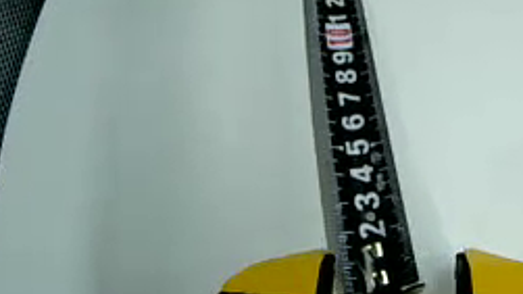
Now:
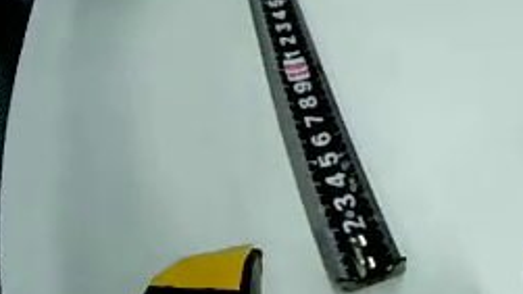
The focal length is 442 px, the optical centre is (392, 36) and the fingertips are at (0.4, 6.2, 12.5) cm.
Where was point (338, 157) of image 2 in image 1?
[369, 146]
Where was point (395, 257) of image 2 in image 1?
[412, 276]
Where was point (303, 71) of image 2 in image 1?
[346, 40]
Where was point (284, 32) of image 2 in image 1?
out of view
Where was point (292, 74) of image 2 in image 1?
[334, 40]
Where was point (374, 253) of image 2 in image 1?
[388, 267]
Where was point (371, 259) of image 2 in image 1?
[385, 273]
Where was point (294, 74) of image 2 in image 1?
[336, 41]
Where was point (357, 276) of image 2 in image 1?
[363, 291]
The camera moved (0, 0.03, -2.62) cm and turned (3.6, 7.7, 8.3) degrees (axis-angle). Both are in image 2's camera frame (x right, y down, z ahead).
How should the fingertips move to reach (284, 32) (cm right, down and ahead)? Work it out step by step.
Same point in image 1: out of view, so can't triangulate
Estimated depth ≈ 22.4 cm
Right of the camera = (x - centre x) × depth / focal length = (284 - 392) × 22.4 / 442 = -5.5 cm
Down from the camera = (y - centre y) × depth / focal length = (32 - 36) × 22.4 / 442 = -0.2 cm
Offset = (right, down, depth) - fingertips = (-5.5, -0.2, 22.4) - (0.4, 6.2, 12.5) = (-5.9, -6.4, 9.9) cm
Between the fingers? no
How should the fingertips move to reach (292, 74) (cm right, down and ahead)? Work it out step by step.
Same point in image 1: (334, 40)
Lens distortion: too large to triangulate
Estimated depth ≈ 20.5 cm
Right of the camera = (x - centre x) × depth / focal length = (292 - 392) × 20.5 / 442 = -4.6 cm
Down from the camera = (y - centre y) × depth / focal length = (74 - 36) × 20.5 / 442 = 1.8 cm
Offset = (right, down, depth) - fingertips = (-4.6, 1.8, 20.5) - (0.4, 6.2, 12.5) = (-5.0, -4.4, 8.0) cm
Between the fingers? no
